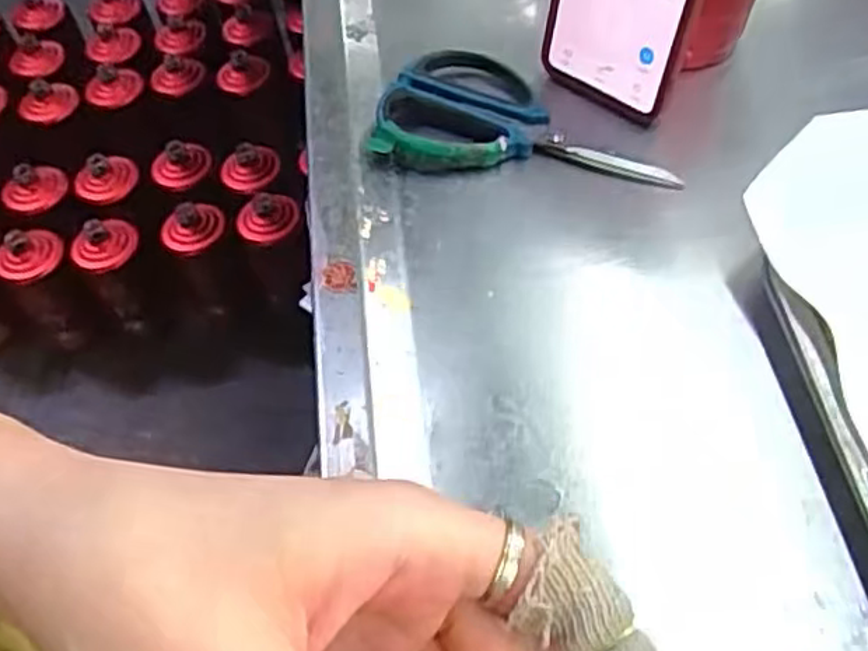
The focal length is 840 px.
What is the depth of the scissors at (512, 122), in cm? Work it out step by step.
Edge pixels: (370, 156), (679, 178)
Actual size parallel to the image plane ≈ 16.8 cm
Apparent size = √((679 − 370)² + (178 − 156)²) = 310 px
Depth = focal length × actual size / apparent size = 840 × 16.8 / 310 = 45.5 cm
